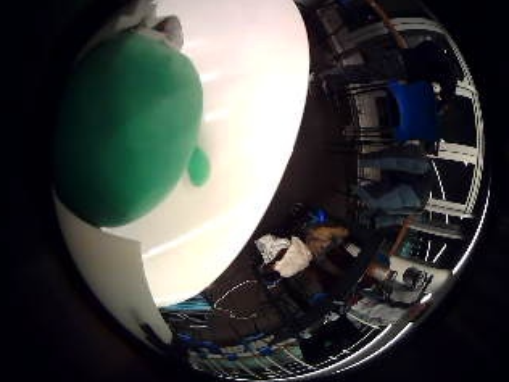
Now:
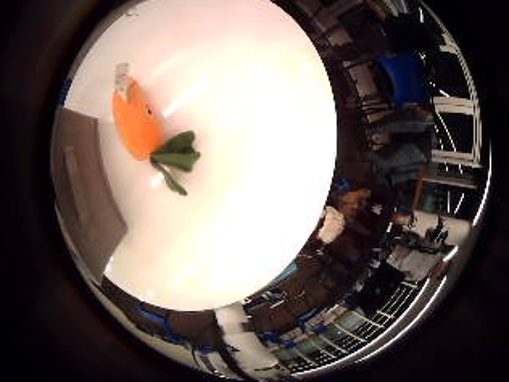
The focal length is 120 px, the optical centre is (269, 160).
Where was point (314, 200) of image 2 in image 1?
[207, 240]
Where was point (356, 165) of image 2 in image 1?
[339, 197]
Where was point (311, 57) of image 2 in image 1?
[285, 14]
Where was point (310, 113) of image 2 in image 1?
[238, 57]
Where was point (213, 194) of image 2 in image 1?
out of view
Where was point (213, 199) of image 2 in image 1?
out of view
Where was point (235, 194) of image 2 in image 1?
out of view
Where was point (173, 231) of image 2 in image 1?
out of view
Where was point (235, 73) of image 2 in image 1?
out of view
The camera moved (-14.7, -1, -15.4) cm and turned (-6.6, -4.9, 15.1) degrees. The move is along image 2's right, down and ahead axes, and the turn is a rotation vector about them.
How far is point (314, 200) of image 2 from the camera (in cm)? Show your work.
Same point in image 1: (207, 240)
Lens distortion: too large to triangulate
Estimated depth: about 27.6 cm
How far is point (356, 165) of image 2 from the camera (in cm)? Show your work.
Same point in image 1: (339, 197)
Lens distortion: too large to triangulate
Estimated depth: about 171.1 cm
